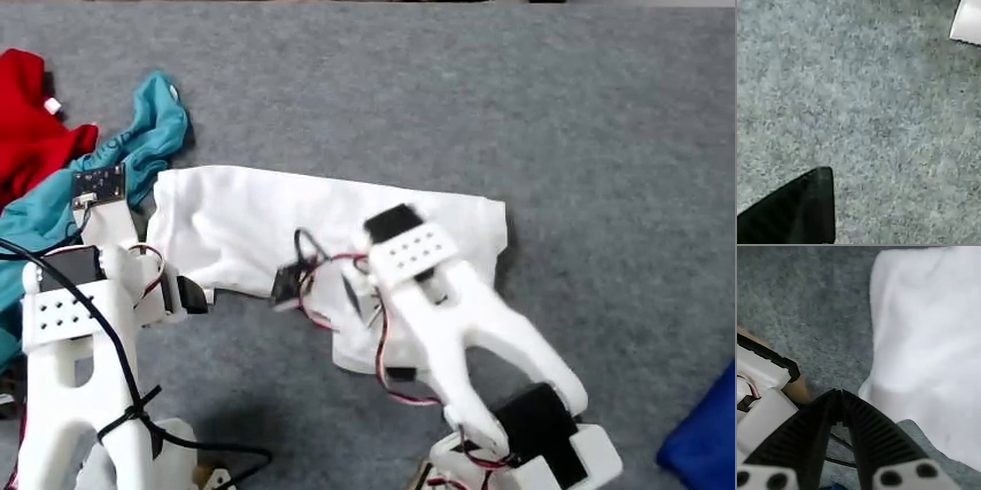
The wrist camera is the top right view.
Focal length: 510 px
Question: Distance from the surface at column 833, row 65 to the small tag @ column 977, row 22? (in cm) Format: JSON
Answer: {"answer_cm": 5.0}

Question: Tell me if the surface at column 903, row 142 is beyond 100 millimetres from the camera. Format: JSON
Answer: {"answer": true}

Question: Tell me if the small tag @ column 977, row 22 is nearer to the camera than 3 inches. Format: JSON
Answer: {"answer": false}

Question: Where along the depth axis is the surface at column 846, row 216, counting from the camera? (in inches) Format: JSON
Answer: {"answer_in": 7.7}

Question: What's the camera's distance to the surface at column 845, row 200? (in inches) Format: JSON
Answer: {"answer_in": 7.6}

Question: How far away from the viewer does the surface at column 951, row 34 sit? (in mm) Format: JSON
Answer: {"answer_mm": 172}

